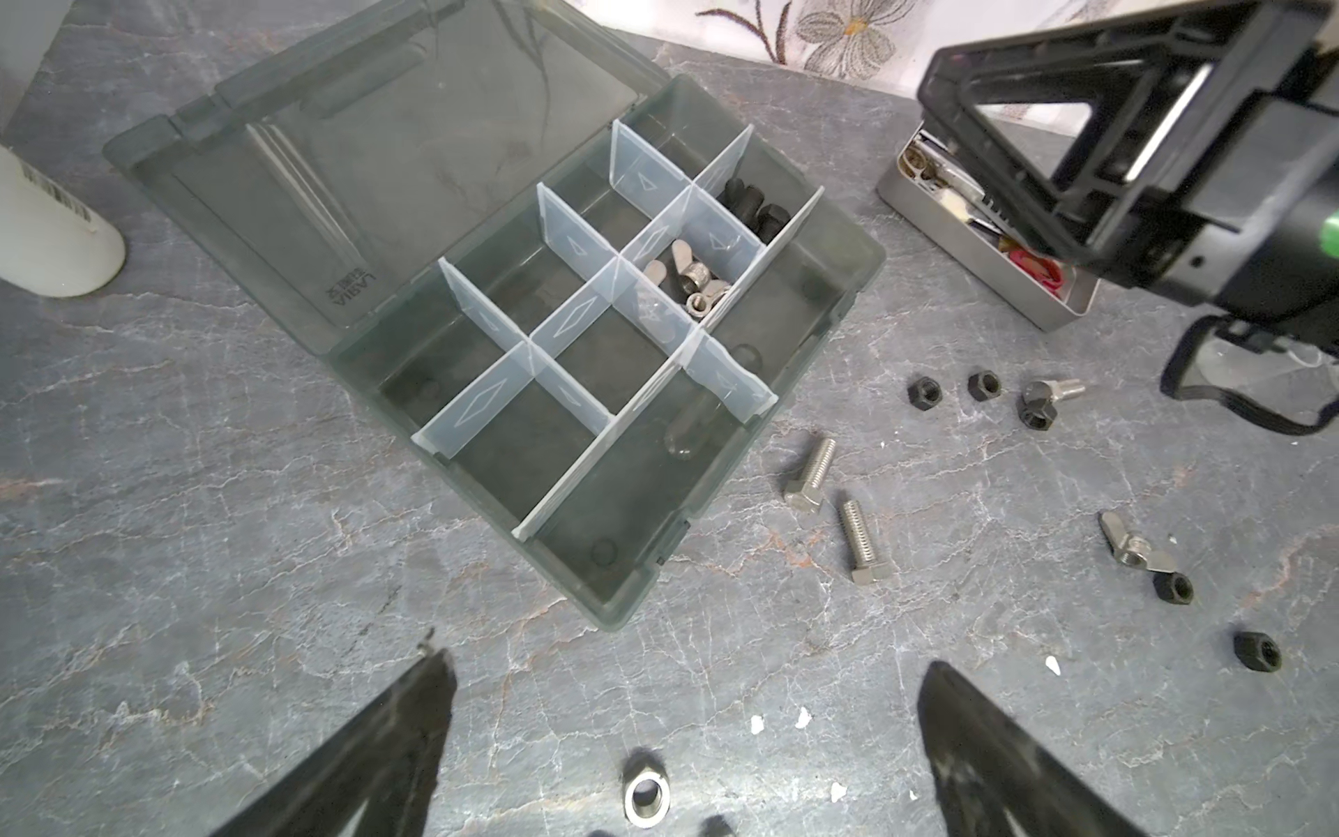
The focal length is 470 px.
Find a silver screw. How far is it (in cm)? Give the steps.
Location: (802, 495)
Opposite edges: (799, 511), (816, 446)
Apparent size = √((816 - 799)² + (511 - 446)²) = 67 px
Actual size ≈ 4.4 cm
Depth = focal length × actual size / apparent size = 470 × 4.4 / 67 = 30.9 cm
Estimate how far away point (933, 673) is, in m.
0.090
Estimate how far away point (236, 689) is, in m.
0.230
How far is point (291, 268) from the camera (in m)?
0.273
